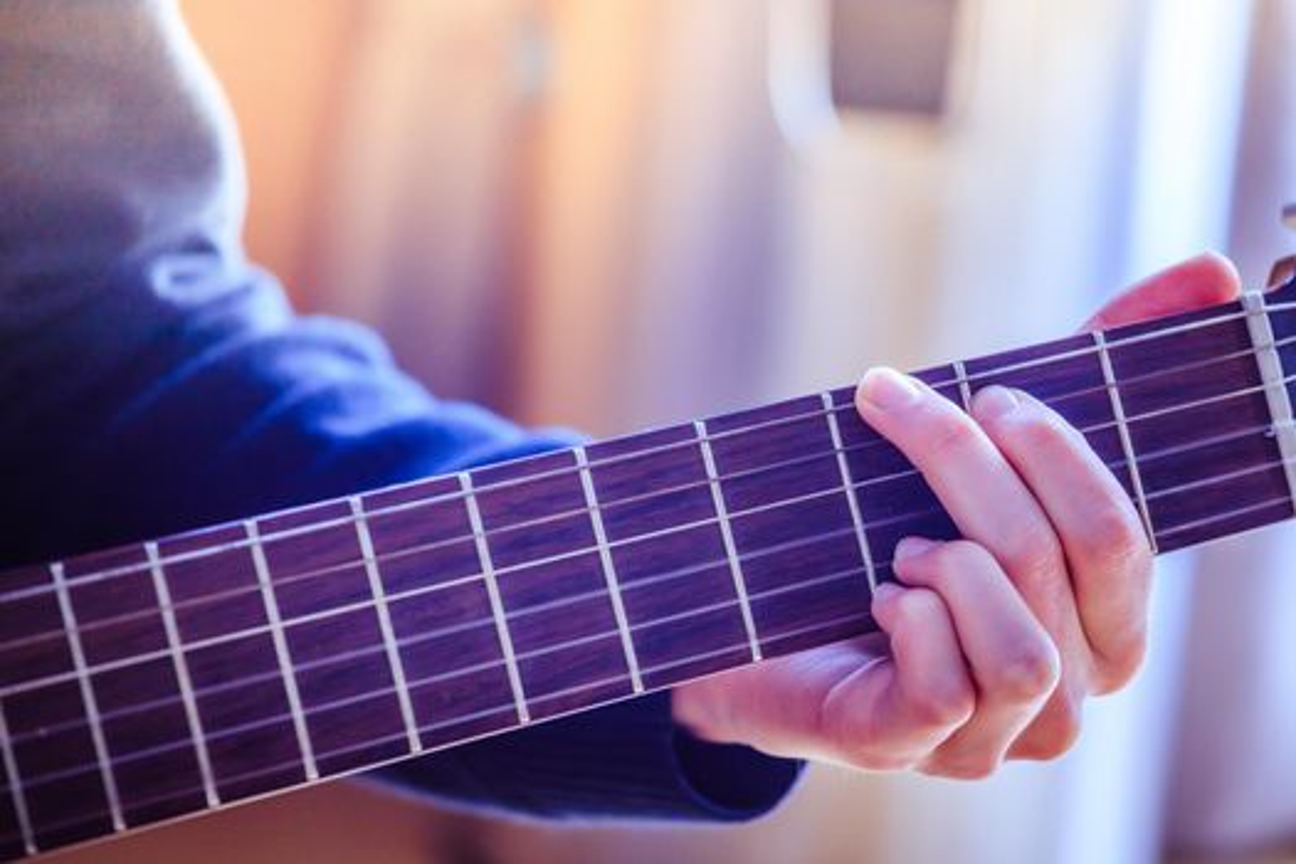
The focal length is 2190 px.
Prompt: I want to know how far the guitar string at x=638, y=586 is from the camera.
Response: About 52.2 centimeters.

